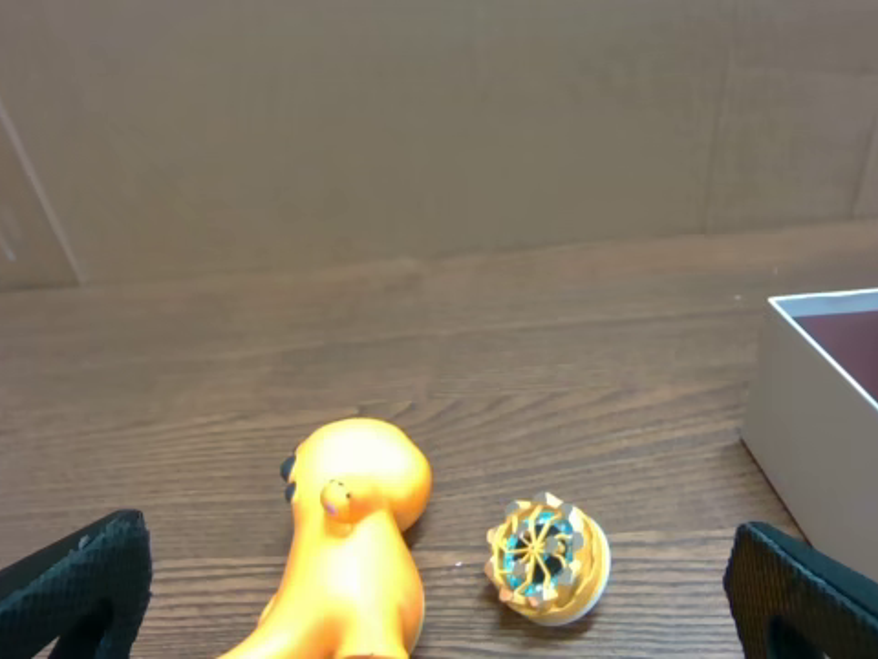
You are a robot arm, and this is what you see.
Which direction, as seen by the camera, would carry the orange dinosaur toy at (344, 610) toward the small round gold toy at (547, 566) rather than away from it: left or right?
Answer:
right
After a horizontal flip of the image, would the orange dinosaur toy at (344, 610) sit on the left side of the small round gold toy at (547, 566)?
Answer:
no
